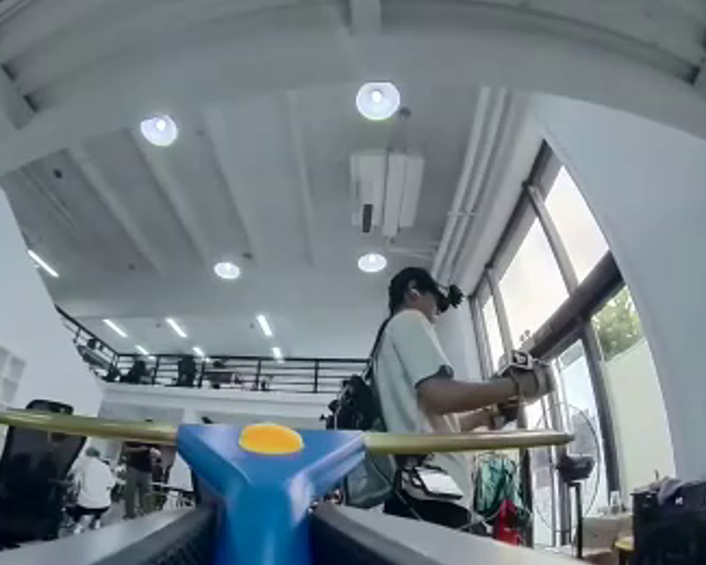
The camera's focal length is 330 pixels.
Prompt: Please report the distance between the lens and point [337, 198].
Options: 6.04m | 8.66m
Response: 6.04m

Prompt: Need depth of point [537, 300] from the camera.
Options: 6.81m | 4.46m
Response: 4.46m

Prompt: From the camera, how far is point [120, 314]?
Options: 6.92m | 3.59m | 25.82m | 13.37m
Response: 6.92m

